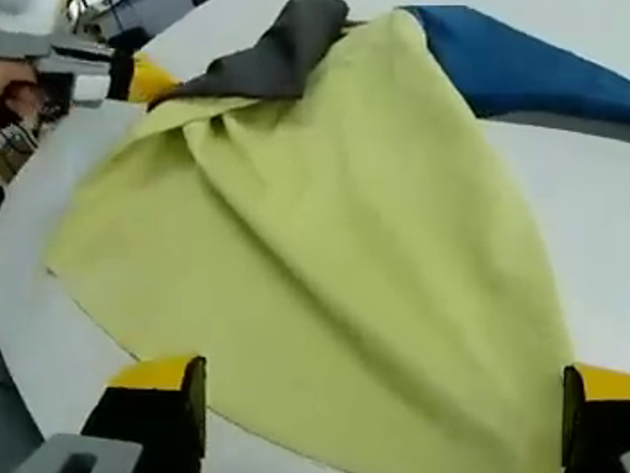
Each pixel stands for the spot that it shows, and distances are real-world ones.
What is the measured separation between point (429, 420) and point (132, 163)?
0.963ft

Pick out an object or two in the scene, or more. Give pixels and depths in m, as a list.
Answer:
- blue sleeve (588, 97): 0.160 m
- grey sleeve (266, 52): 0.267 m

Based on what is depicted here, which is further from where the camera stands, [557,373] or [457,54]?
[457,54]

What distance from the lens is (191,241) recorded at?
0.213 metres

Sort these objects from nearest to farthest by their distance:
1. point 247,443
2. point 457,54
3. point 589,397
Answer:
point 589,397
point 247,443
point 457,54

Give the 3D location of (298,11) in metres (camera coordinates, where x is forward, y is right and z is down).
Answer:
(0.270, -0.019, -0.183)

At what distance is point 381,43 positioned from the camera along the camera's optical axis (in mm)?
258

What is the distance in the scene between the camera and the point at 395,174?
190 millimetres

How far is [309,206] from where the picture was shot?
0.197m

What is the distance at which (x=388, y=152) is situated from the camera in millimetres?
200

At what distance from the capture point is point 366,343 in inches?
5.65

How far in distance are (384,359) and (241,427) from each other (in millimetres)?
66

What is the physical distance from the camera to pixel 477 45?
0.238m

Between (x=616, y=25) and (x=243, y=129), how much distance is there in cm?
34.6

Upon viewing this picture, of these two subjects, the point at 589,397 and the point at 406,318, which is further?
the point at 406,318

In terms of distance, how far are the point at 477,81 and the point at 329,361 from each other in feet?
0.603

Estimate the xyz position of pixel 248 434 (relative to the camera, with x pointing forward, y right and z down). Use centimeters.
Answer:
(13.7, -2.9, 8.1)

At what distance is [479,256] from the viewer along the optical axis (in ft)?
0.482
